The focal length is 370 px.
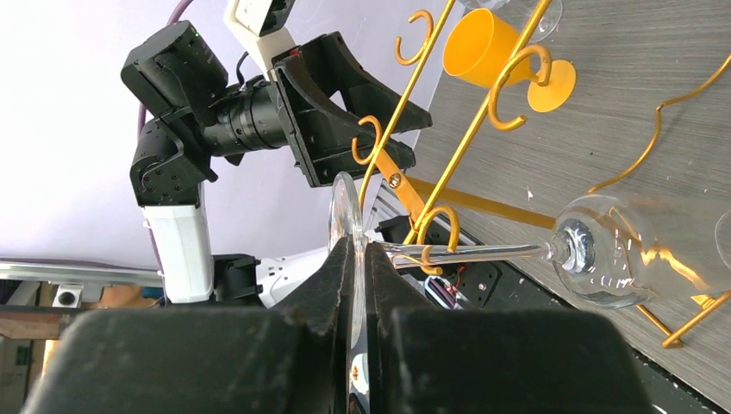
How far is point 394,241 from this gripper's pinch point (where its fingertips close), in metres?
0.407

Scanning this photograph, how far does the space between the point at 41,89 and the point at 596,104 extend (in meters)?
0.794

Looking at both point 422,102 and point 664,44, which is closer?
point 664,44

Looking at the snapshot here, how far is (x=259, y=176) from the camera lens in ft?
2.505

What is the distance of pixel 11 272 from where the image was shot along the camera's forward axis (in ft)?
1.966

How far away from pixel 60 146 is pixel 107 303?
0.285m

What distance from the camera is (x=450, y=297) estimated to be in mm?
629

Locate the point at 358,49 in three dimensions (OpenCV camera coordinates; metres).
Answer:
(-0.019, -0.319, 0.748)

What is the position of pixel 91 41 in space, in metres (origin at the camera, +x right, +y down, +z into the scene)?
(-0.424, -0.256, 0.566)

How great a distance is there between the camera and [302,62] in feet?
0.898

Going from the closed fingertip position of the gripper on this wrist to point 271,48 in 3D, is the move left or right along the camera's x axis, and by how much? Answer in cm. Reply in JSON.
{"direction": "left", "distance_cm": 6.9}

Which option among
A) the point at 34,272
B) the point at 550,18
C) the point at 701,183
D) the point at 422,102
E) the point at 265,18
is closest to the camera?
the point at 265,18

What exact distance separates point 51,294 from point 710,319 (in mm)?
909

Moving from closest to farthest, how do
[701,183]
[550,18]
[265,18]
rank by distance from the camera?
[265,18] → [701,183] → [550,18]

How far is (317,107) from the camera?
0.269 metres

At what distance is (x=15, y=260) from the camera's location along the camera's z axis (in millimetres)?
611

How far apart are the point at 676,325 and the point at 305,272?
43.1 centimetres

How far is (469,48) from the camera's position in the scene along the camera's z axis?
0.484 meters

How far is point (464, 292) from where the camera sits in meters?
0.597

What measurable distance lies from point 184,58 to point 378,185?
2.071 feet

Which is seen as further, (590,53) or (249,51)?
(590,53)

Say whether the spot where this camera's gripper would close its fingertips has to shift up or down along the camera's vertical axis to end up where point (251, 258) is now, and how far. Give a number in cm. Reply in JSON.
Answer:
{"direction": "down", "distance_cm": 5.8}

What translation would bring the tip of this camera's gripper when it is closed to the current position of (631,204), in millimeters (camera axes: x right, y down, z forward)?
(129, -19, 27)

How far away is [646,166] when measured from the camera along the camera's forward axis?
1.334 feet

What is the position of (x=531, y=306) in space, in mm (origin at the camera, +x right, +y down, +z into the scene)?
(220, 132, 498)

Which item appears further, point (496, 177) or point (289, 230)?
point (289, 230)

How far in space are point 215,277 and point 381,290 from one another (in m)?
0.493
